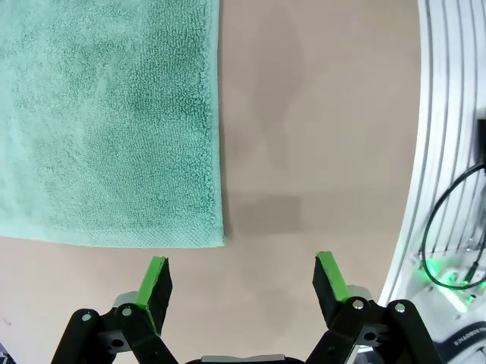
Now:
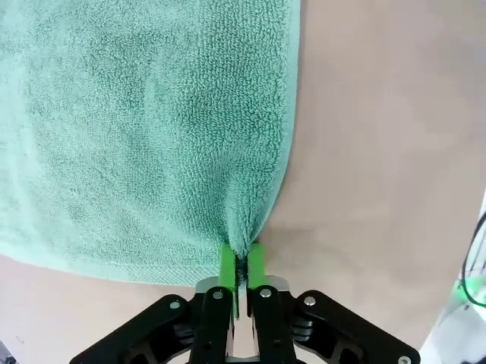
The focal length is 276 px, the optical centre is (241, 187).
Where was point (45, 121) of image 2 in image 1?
[28, 113]
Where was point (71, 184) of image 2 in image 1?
[47, 163]
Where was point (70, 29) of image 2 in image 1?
[49, 40]
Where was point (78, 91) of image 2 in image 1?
[55, 89]
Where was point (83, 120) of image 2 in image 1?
[58, 112]
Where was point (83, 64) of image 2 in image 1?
[59, 67]
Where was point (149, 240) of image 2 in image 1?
[104, 209]
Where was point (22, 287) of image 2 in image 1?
[5, 261]
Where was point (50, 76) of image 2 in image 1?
[33, 77]
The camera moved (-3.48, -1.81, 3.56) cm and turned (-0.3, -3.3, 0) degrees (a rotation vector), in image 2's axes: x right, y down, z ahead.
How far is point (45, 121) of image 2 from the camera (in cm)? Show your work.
Match in image 1: (28, 113)
Lens distortion: too large to triangulate
Depth by eye ≈ 14.1 cm
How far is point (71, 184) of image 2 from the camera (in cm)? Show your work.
Match in image 1: (47, 163)
Lens distortion: too large to triangulate
Depth by eye ≈ 15.4 cm
